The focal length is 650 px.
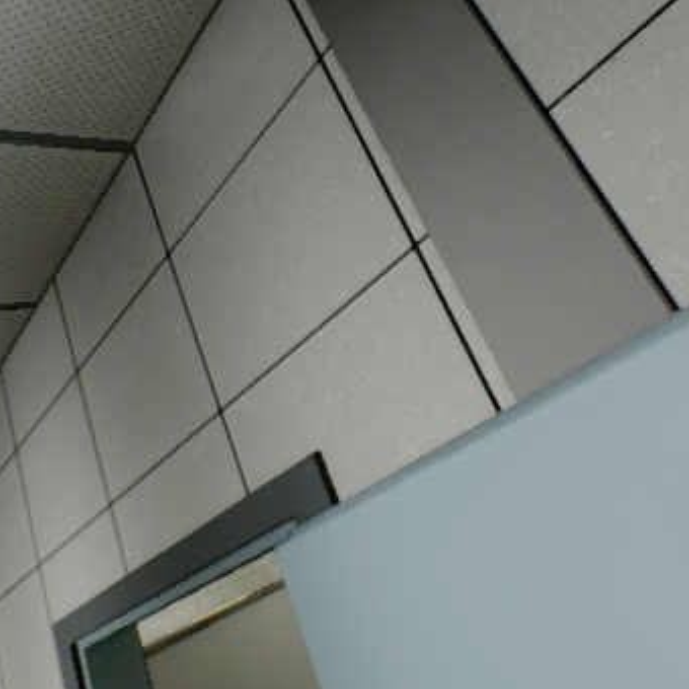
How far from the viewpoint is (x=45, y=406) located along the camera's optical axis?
275cm

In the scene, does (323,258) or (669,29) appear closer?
(669,29)

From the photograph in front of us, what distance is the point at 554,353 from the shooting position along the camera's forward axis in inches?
39.9

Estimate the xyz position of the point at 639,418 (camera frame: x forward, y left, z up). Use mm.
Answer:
(780, -349, -81)

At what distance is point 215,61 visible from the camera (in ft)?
5.32

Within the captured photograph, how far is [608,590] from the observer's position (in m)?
0.86

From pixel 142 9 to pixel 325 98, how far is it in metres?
0.56

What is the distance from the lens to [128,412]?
2199 mm

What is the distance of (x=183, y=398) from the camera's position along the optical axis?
193 centimetres

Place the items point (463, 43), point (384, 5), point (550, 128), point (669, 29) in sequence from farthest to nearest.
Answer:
point (384, 5) > point (463, 43) > point (550, 128) > point (669, 29)

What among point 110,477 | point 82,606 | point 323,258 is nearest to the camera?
point 323,258

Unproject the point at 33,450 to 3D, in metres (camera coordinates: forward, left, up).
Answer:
(2.89, 1.29, -0.41)

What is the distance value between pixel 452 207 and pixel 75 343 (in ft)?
5.95

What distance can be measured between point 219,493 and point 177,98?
1.10 meters

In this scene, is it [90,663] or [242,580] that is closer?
[90,663]

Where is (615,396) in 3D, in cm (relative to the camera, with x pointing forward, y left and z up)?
(80, -33, -6)

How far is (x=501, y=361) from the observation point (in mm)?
1086

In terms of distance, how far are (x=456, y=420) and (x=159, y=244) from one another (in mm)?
1142

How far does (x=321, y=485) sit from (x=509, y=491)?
0.60 meters

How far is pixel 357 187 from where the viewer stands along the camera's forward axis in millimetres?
1310

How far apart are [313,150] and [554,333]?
69cm

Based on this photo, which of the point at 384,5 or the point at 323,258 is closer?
the point at 384,5

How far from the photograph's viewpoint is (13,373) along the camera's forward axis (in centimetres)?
302
